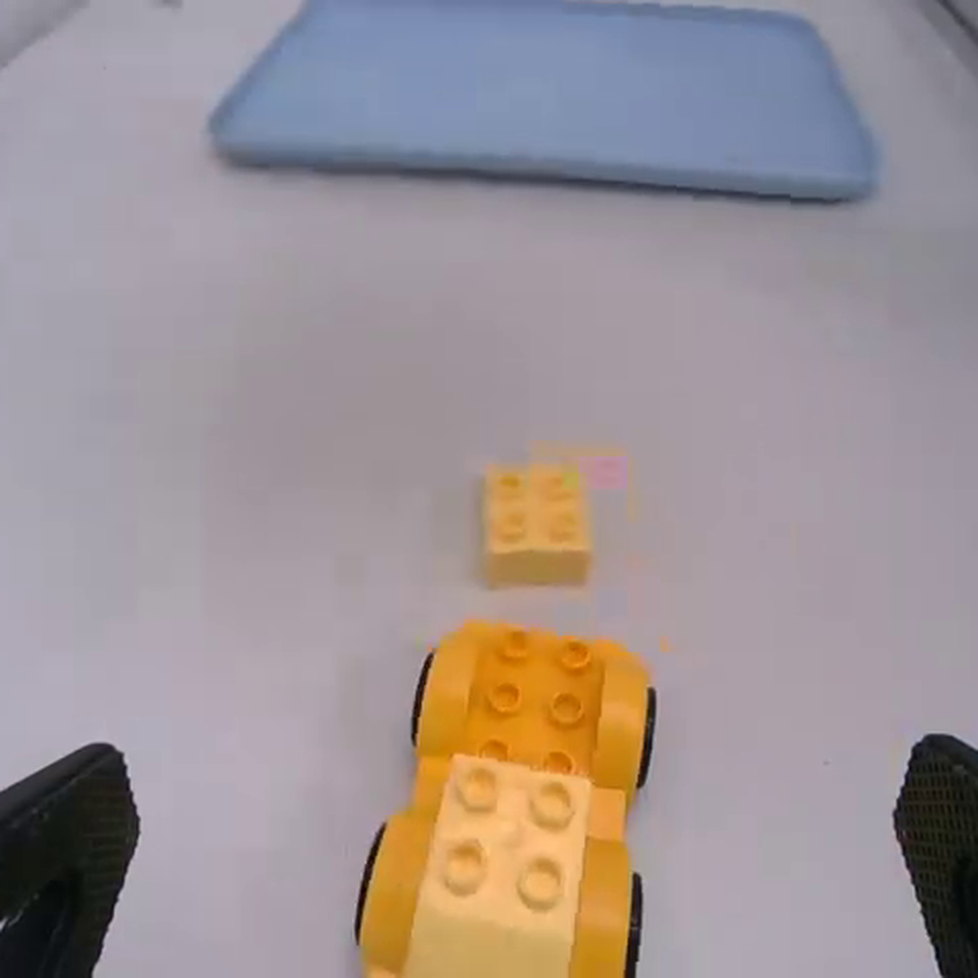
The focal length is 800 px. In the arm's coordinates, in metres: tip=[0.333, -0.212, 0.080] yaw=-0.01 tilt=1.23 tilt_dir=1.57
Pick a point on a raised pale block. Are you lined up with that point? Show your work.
Raised pale block: at (504, 866)
Spot straight below the gripper: (532, 966)
Error right in the picture ≈ -0.005 m
Error up in the picture ≈ 0.018 m
Picture right, in the arm's axes = (cos(yaw), sin(yaw)) = (cos(-0.01), sin(-0.01)) = (1.000, -0.010)
Picture up, in the arm's axes = (-sin(yaw), cos(yaw)) = (0.010, 1.000)
Move = error right * picture right + error up * picture up = -0.005 * (1.000, -0.010) + 0.018 * (0.010, 1.000) = (-0.005, 0.018) m
Target = tip + move = (0.333, -0.212) + (-0.005, 0.018) = (0.328, -0.194) m
Distance to move = sqrt((-0.005)^2 + 0.018^2) = 0.019 m
Lined up (within 0.02 m)? 0.019 < 0.02, so yes
